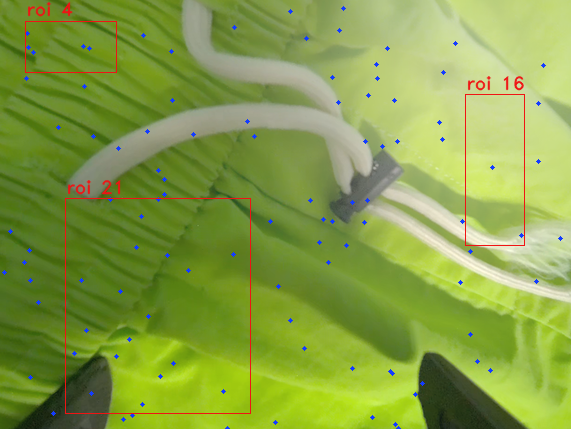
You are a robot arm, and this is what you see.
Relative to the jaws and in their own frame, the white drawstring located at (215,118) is 1 centimetre left, 6 centimetres up and 2 centimetres forward.
